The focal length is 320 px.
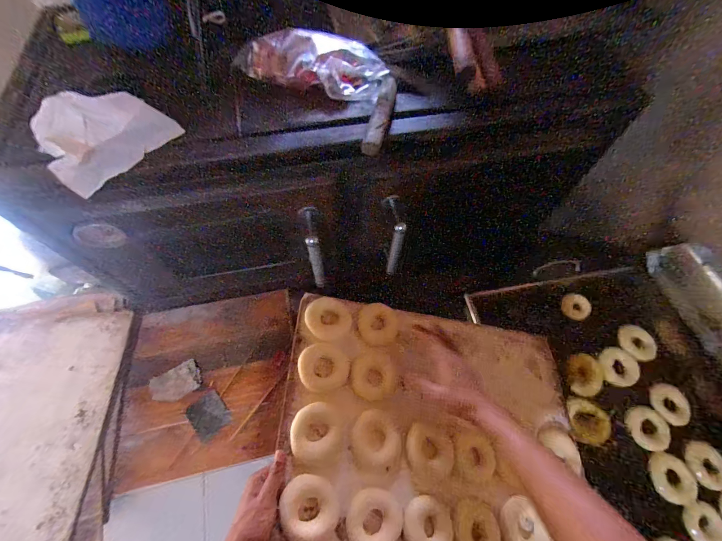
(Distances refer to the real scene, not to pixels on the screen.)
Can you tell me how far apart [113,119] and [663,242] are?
48.70 inches

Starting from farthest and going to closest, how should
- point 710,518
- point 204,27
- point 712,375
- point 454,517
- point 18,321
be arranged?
1. point 18,321
2. point 712,375
3. point 710,518
4. point 204,27
5. point 454,517

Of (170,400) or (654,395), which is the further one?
(170,400)

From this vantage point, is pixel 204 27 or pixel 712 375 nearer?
pixel 204 27

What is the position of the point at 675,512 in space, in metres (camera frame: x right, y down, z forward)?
(0.635, 0.490, 0.652)

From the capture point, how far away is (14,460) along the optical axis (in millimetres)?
742

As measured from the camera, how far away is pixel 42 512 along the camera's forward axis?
0.70m

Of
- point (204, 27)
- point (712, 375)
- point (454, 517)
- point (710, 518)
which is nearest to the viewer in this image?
point (454, 517)

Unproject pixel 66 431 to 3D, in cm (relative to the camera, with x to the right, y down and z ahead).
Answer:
(-69.3, 38.0, 76.0)

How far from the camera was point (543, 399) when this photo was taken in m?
0.68

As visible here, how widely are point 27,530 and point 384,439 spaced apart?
2.637 ft

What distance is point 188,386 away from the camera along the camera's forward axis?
2.921 feet

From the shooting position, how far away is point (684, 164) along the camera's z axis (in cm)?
76.4

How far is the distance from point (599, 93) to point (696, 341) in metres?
0.65

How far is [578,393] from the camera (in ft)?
2.52

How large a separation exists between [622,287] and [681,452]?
0.38 m

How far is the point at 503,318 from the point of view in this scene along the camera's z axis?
0.76 m

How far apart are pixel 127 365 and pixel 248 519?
2.061 feet

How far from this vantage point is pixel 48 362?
857 millimetres

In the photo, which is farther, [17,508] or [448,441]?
[17,508]

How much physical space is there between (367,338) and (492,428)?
253 millimetres

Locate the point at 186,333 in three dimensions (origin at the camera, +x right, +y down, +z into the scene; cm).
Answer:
(-49.2, 17.9, 91.0)

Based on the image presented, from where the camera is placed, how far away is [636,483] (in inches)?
26.73
